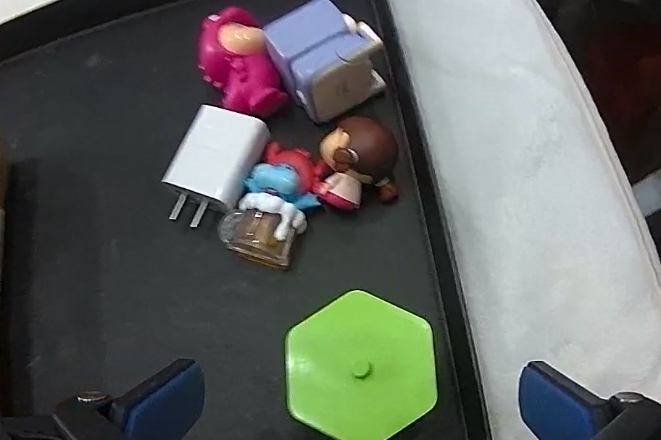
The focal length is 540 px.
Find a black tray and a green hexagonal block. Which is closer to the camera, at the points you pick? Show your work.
Black tray: at (89, 87), depth ≈ 29.2 cm
Green hexagonal block: at (359, 361), depth ≈ 17.5 cm
Comparison: 17.5 < 29.2
Closer: green hexagonal block
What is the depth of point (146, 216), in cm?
25.5
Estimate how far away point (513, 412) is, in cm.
20.7
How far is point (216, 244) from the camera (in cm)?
24.7
